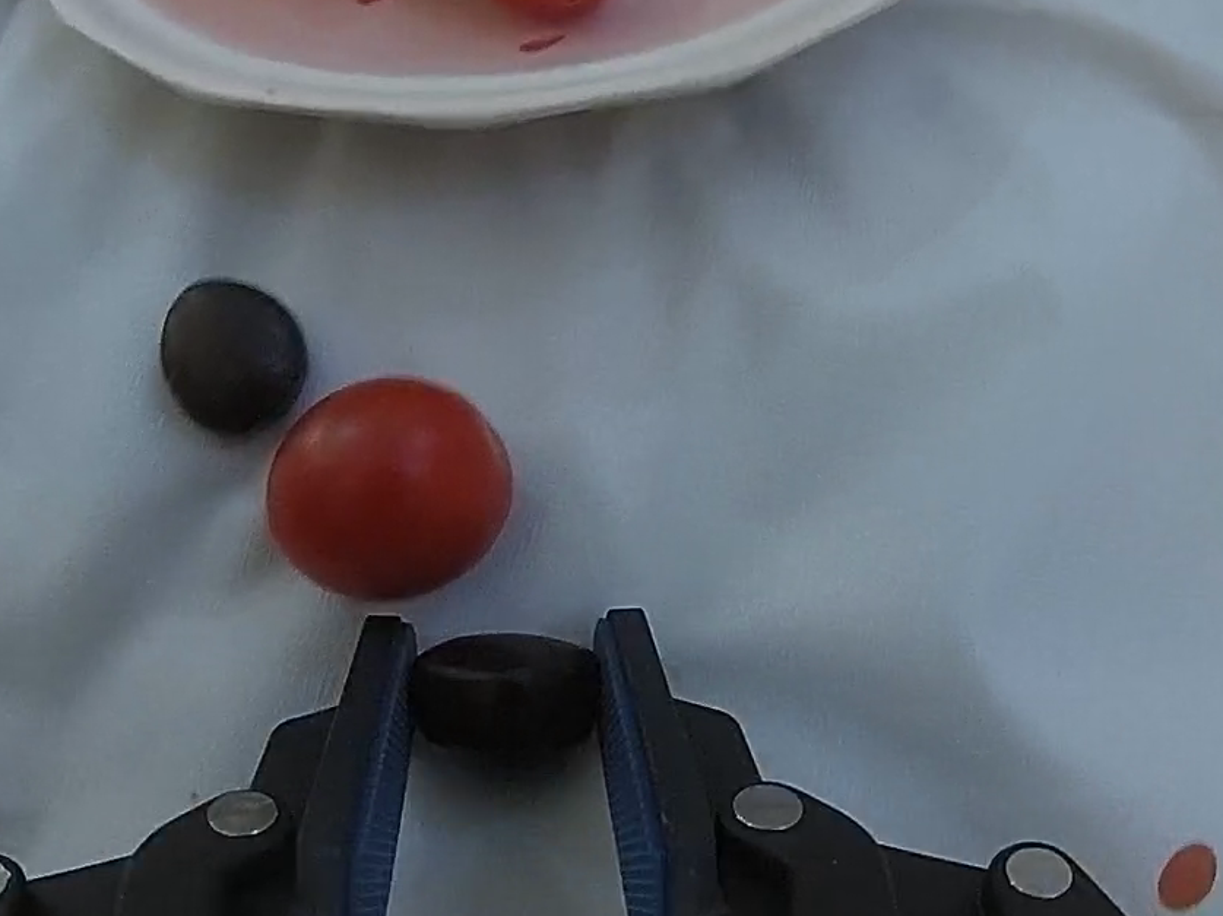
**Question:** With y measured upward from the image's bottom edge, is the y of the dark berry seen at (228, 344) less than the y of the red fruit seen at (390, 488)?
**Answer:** No

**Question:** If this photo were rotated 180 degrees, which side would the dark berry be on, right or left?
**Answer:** Right

